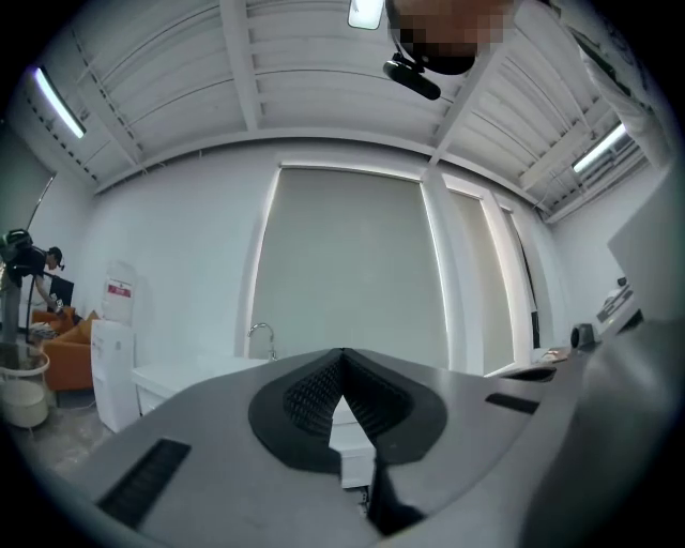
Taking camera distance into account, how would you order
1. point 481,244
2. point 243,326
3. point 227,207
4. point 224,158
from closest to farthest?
point 243,326, point 227,207, point 224,158, point 481,244

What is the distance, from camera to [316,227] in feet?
4.19

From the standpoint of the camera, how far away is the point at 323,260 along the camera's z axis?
1200mm

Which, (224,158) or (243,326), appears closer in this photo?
(243,326)

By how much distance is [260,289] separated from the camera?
107.8cm

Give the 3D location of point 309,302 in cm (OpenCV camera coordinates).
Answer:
(-22.7, 20.7, 109.7)

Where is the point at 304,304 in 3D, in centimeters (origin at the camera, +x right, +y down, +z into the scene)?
(-26.4, 22.1, 108.9)

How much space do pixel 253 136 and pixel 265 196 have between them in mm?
744

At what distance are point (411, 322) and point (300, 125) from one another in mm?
1999

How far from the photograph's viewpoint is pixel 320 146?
4.473 ft

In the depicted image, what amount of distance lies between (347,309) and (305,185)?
3.891 ft

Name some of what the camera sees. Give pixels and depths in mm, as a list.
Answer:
- faucet [272, 352]: 775 mm

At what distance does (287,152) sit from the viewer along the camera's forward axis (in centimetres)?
129.7

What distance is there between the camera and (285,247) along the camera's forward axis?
3.917 feet

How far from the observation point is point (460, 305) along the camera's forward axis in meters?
1.09

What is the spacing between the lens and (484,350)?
1129mm

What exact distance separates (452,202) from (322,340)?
176.8 cm
